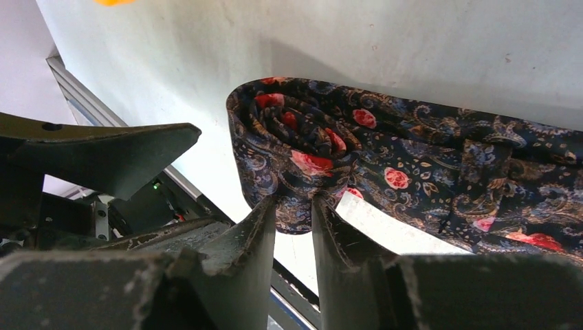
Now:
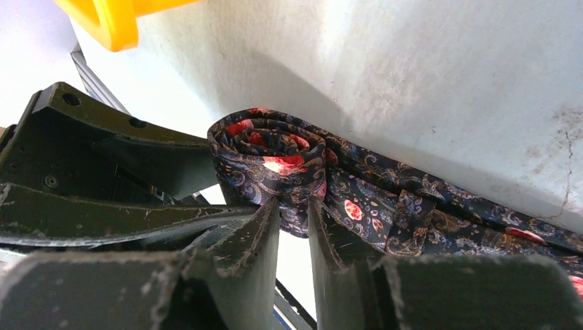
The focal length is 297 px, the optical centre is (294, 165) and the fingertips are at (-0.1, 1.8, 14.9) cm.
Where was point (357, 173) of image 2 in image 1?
[402, 132]
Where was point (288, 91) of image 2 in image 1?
[312, 49]
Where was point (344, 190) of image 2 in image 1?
[385, 156]
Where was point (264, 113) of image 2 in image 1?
[281, 83]
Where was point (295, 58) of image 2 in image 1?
[323, 4]
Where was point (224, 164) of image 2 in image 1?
[247, 147]
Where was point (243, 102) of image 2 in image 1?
[254, 73]
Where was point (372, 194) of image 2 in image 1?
[424, 153]
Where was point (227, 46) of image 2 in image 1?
[236, 9]
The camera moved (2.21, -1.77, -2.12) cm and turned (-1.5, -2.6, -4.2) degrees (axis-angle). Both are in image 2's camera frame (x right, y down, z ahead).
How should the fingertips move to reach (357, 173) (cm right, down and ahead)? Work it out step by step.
Same point in image 1: (402, 132)
Lens distortion: small
With the camera's turn undone = (402, 132) rotated by (1.5, 2.6, 4.2) degrees = (420, 132)
Parallax in x = 420 - 357 = 63 px
Pixels from centre = 420 - 294 = 126 px
Depth = (focal length * move right - pixels from centre * move ahead) / parallax = (297 * 2.21 - 126 * (-2.12)) / 63 = (656.37 - (-267.12)) / 63 = 923.49 / 63 = 14.7 cm
Right of the camera = (x - centre x) * depth / focal length = (357 - 294) * 14.7 / 297 = 3.1 cm
Down from the camera = (y - centre y) * depth / focal length = (173 - 165) * 14.7 / 297 = 0.4 cm
Offset = (right, down, depth) - fingertips = (3.1, 0.4, 14.7) - (-0.1, 1.8, 14.9) = (3.2, -1.4, -0.2) cm
Between the fingers? maybe
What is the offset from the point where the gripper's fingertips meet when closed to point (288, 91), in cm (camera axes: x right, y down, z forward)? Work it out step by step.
Same point in image 1: (312, 49)
Lens distortion: small
With the camera's turn undone = (312, 49) rotated by (1.5, 2.6, 4.2) degrees = (335, 42)
Parallax in y = 42 - 91 = -49 px
Pixels from centre = 42 - 165 = -123 px
Depth = (focal length * move down - pixels from centre * move ahead) / parallax = (297 * (-1.77) - (-123) * (-2.12)) / (-49) = (-525.69 - 260.76) / (-49) = -786.45 / (-49) = 16.1 cm
Right of the camera = (x - centre x) * depth / focal length = (288 - 294) * 16.1 / 297 = -0.3 cm
Down from the camera = (y - centre y) * depth / focal length = (91 - 165) * 16.1 / 297 = -4.0 cm
Offset = (right, down, depth) - fingertips = (-0.3, -4.0, 16.1) - (-0.1, 1.8, 14.9) = (-0.2, -5.8, 1.2) cm
Between the fingers? no
